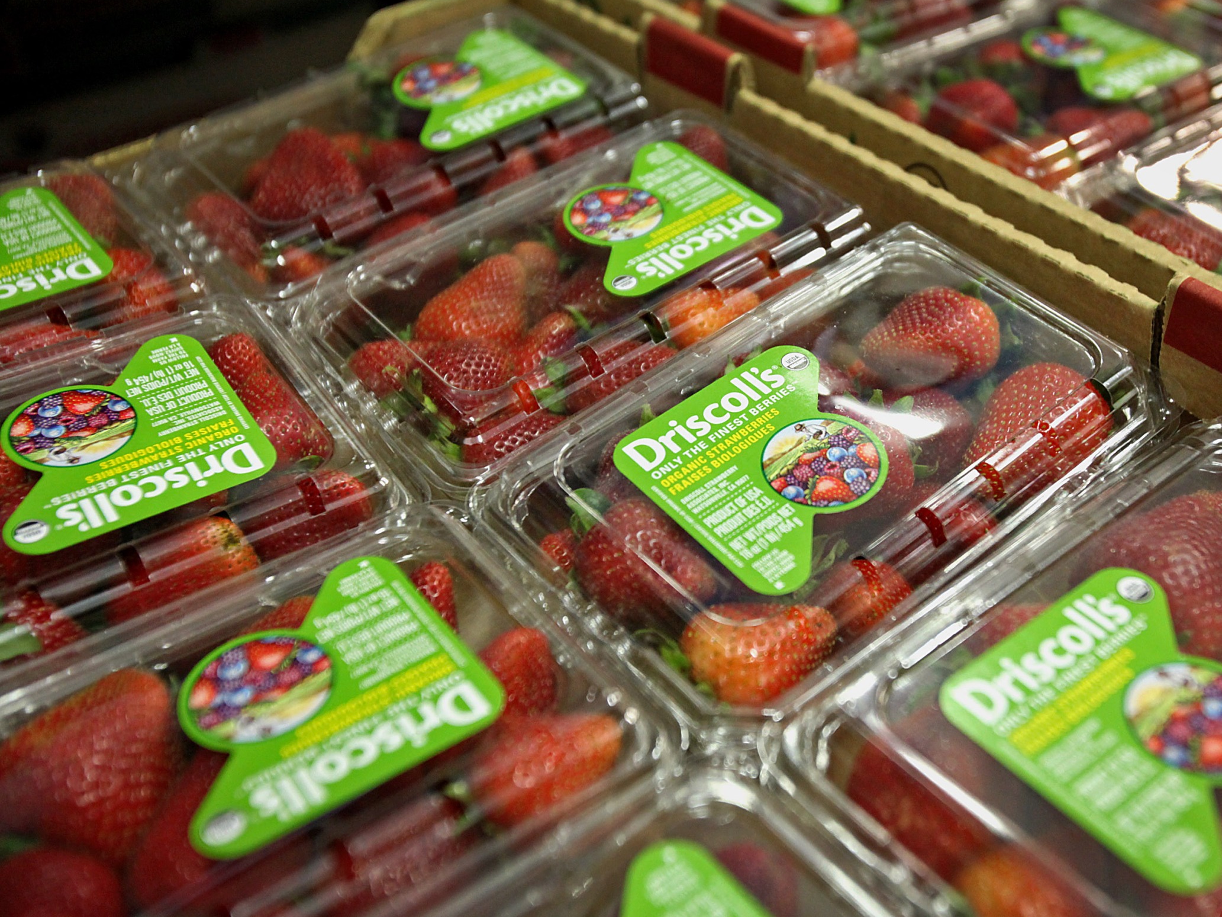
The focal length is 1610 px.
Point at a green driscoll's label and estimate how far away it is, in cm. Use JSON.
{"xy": [1123, 727], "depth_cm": 37.1}
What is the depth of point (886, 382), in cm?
46.9
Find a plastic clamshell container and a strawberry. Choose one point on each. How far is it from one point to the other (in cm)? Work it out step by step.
Plastic clamshell container: at (861, 543), depth ≈ 42.8 cm
Strawberry: at (1179, 568), depth ≈ 40.4 cm
Difference in the image plane ≈ 7.8 cm
Depth difference = 42.8 - 40.4 = 2.4 cm
Straight-line distance = sqrt(difference in the image plane^2 + depth difference^2) = sqrt(7.8^2 + 2.4^2) = 8.2 cm
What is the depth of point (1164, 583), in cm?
40.1
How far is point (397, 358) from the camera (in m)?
0.491
